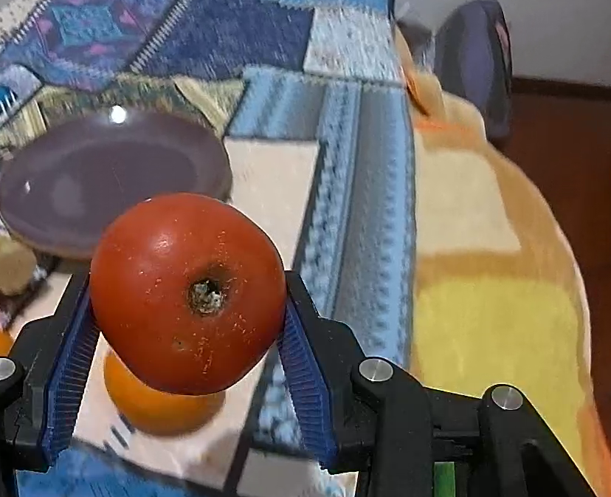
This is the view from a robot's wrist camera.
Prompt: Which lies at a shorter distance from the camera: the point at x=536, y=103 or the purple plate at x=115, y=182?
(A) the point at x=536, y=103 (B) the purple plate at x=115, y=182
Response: B

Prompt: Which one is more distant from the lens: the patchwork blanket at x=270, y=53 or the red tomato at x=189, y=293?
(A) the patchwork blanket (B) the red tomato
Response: A

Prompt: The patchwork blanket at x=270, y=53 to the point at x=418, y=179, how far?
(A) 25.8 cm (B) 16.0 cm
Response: A

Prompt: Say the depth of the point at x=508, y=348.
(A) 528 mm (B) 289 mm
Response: B

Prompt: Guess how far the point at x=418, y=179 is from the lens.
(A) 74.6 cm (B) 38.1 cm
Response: B

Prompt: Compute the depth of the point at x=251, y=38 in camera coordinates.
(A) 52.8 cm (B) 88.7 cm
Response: A

